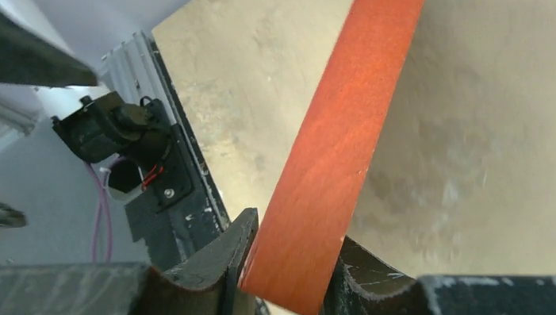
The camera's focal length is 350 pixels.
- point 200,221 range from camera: 18.7 in
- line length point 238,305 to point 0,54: 7.8 in
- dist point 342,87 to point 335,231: 1.4 in
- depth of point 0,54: 7.4 in
